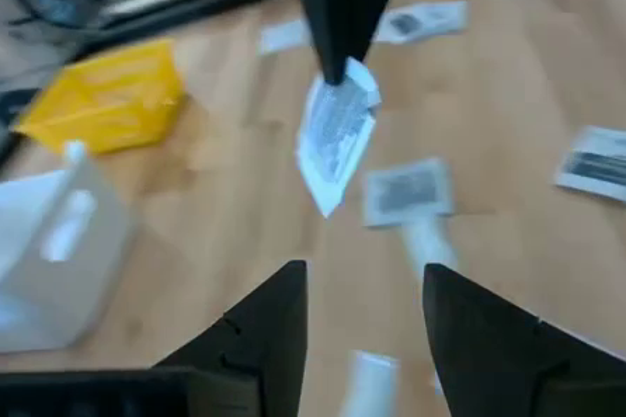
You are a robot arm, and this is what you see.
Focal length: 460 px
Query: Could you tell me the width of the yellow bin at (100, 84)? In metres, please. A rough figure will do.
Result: 0.17 metres.
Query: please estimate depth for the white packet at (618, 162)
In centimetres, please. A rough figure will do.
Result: 27 centimetres.
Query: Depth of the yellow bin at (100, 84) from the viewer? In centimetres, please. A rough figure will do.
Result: 53 centimetres.
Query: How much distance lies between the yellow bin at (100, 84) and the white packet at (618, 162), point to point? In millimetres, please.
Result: 523 millimetres.
